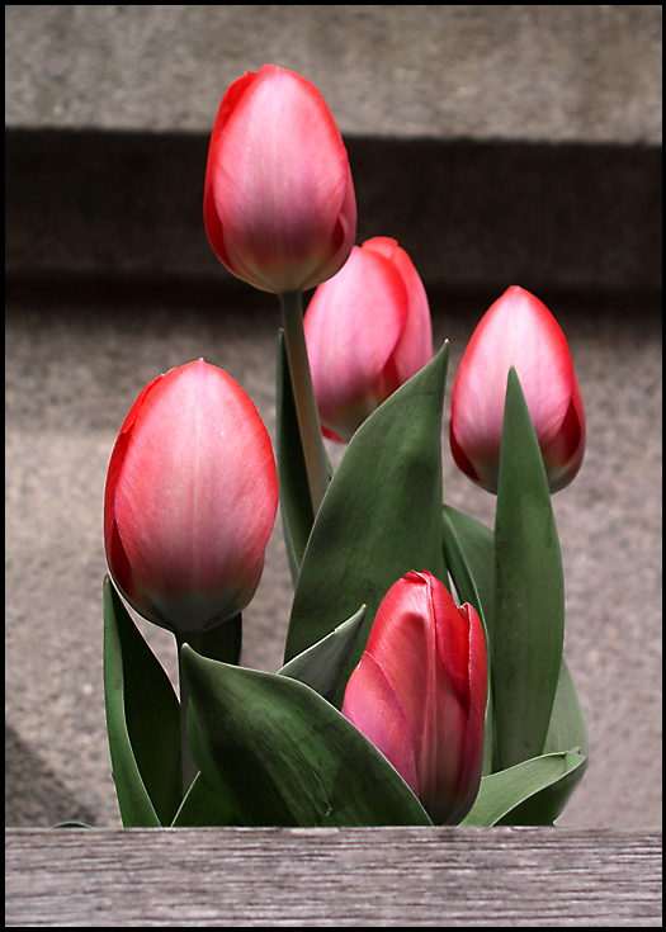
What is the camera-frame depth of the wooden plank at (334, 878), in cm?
108.0
